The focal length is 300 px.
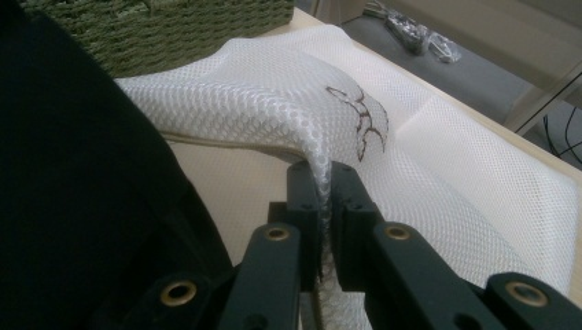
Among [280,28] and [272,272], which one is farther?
[280,28]

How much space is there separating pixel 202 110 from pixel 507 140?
39.8cm

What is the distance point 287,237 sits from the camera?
0.230 ft

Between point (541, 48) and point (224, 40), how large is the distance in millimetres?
1569

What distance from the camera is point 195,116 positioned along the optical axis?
135 mm

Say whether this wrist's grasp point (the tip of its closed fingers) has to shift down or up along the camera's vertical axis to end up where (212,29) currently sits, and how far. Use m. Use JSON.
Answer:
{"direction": "up", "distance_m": 0.160}

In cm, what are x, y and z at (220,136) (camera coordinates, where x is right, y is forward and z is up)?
(-3.3, 14.1, 1.4)

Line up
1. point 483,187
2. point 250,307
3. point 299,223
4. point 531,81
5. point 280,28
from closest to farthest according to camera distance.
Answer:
1. point 250,307
2. point 299,223
3. point 483,187
4. point 280,28
5. point 531,81

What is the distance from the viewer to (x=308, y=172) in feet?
0.338

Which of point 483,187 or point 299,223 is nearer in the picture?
point 299,223

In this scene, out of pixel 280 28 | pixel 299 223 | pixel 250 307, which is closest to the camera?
pixel 250 307

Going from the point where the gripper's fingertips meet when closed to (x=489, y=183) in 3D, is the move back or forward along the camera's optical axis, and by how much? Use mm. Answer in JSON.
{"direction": "forward", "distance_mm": 192}

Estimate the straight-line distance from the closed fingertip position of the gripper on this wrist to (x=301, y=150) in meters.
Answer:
0.015

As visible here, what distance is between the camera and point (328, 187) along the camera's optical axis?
0.099 metres

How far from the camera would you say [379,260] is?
0.067m

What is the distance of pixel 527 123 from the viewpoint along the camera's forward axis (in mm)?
1420

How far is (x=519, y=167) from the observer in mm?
320

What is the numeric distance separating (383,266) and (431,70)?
84.12 inches

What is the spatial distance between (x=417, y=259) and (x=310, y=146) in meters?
0.055

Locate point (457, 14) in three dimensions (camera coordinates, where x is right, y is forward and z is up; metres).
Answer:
(0.822, 1.445, 0.740)

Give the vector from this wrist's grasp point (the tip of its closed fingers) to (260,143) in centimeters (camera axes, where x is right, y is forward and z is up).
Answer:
(-2.2, 1.9, 1.8)

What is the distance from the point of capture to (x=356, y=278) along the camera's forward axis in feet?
0.261

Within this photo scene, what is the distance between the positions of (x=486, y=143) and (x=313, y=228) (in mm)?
339

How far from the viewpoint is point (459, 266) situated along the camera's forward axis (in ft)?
0.722

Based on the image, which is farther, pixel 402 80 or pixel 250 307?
pixel 402 80

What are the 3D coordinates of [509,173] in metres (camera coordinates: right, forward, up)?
(0.233, 0.313, -0.009)

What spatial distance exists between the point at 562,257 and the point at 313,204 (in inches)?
11.89
